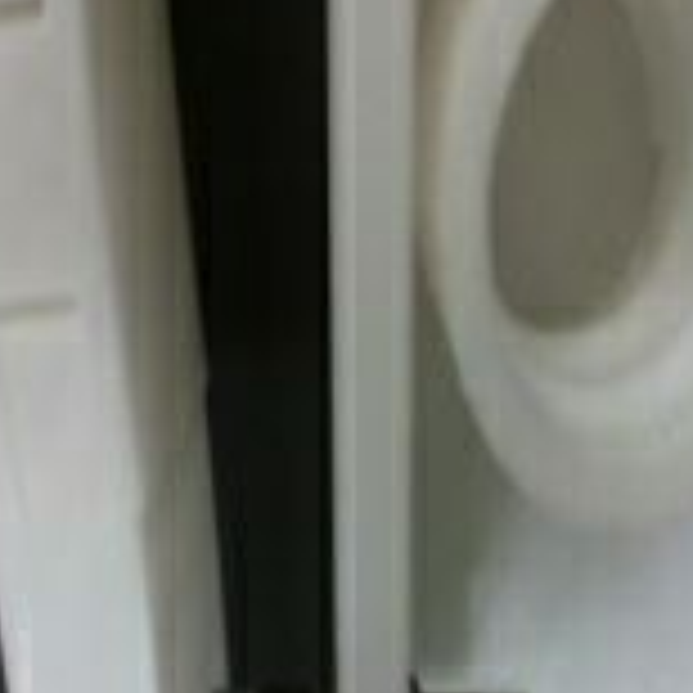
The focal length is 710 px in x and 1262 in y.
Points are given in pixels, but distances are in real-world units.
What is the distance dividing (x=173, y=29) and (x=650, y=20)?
0.07 metres

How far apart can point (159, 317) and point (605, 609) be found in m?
0.06

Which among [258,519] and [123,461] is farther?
[258,519]

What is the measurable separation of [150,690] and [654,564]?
0.214 ft

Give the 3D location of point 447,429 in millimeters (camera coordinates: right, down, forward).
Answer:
(13, 6, 89)

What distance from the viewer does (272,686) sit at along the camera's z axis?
0.12m

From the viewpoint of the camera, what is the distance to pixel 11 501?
0.293 ft

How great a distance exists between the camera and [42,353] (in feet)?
0.28

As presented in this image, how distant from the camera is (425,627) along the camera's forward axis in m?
0.09

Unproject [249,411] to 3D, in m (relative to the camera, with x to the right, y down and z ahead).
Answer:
(-0.016, 0.006, 0.116)

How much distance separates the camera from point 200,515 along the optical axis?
0.365 ft

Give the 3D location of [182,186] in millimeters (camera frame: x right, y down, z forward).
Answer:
(-25, -14, 110)

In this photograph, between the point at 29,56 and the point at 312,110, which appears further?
the point at 312,110

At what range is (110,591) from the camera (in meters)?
0.09

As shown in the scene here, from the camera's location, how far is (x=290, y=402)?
0.377 ft

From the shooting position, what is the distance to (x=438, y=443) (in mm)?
89

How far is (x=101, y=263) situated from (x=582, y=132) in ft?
0.19

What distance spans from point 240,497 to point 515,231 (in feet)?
0.18

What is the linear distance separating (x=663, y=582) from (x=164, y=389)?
67 mm

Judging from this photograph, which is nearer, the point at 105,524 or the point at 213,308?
the point at 105,524

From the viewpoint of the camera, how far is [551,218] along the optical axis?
85 millimetres
